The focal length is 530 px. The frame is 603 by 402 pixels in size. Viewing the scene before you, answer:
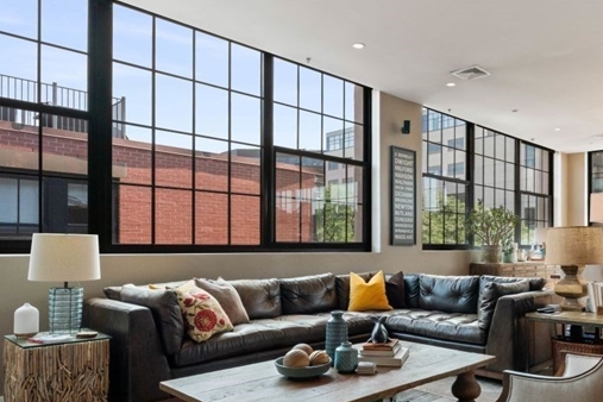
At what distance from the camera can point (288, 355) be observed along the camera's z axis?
2.61 m

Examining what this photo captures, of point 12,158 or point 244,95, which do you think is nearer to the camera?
point 12,158

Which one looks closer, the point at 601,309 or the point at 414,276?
the point at 601,309

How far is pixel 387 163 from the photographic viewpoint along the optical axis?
6.04 m

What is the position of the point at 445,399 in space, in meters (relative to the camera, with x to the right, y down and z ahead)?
(0.98, 1.36, 3.37)

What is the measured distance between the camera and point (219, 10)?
4.22m

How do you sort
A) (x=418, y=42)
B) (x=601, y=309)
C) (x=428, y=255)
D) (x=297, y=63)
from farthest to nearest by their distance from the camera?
(x=428, y=255) → (x=297, y=63) → (x=418, y=42) → (x=601, y=309)

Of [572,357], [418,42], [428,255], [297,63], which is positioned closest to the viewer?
[572,357]

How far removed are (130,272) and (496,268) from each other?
15.1 ft

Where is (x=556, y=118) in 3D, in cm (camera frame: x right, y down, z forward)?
(346, -112, 678)

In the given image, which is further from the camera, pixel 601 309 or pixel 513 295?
pixel 513 295

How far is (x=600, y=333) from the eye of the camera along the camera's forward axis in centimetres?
324

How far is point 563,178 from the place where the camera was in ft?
30.0

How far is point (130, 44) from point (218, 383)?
296cm

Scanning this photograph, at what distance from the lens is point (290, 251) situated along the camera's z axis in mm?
5212

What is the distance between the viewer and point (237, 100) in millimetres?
5039

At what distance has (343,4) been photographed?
13.0 ft

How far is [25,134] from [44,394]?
1.82 metres

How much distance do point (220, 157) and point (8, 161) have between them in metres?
1.54

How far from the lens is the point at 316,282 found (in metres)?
4.89

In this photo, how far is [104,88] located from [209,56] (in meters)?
1.00

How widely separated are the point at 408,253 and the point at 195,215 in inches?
106

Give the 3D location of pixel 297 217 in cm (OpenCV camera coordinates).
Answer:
(0, 18, 537)
